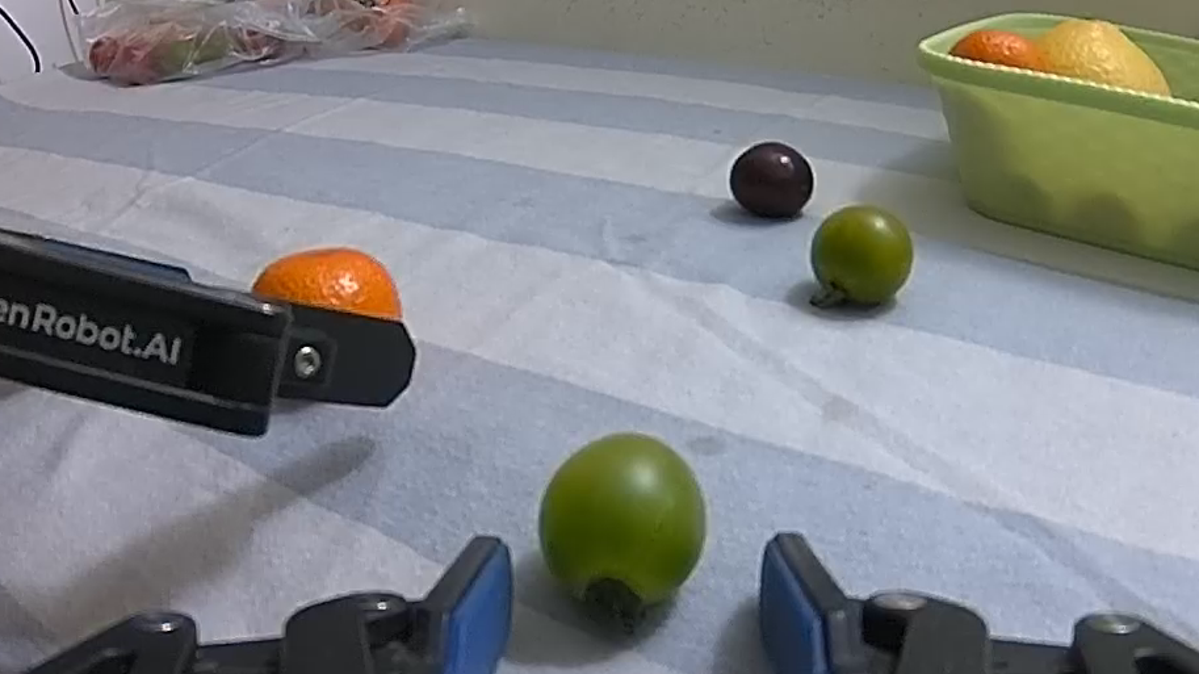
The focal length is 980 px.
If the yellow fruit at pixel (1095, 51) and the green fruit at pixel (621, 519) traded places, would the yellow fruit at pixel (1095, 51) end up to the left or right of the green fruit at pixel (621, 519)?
left
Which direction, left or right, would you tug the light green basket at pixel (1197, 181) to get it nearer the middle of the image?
left
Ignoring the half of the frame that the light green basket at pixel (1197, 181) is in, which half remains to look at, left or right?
left
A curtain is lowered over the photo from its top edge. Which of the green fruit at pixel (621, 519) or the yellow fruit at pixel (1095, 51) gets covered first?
the yellow fruit
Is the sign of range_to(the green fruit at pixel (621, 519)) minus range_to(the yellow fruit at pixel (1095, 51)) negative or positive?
negative
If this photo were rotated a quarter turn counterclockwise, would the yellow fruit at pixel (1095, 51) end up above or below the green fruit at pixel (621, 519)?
above
